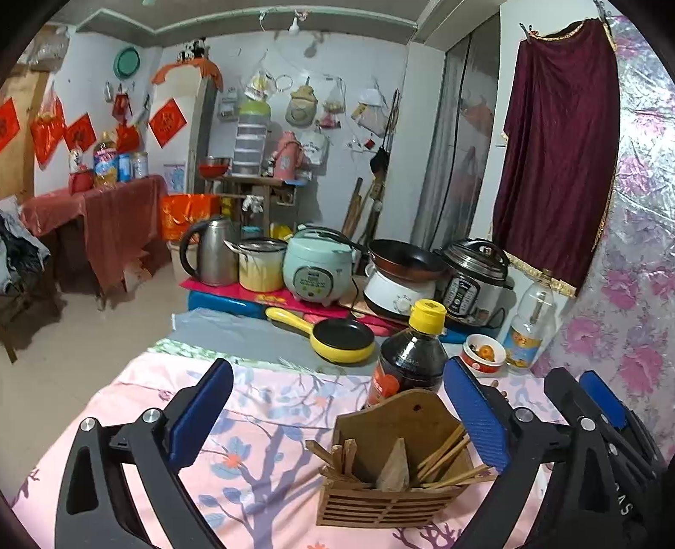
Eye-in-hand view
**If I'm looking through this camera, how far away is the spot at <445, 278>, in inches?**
30.9 inches from the camera.

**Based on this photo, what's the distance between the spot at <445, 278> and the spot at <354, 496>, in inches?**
28.2 inches

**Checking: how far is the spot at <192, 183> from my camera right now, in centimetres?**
Looks like 186.1 centimetres.

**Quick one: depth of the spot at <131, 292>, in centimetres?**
142.1 centimetres.

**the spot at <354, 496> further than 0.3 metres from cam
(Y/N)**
N

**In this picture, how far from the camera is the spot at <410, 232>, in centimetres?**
Around 211.6 centimetres.

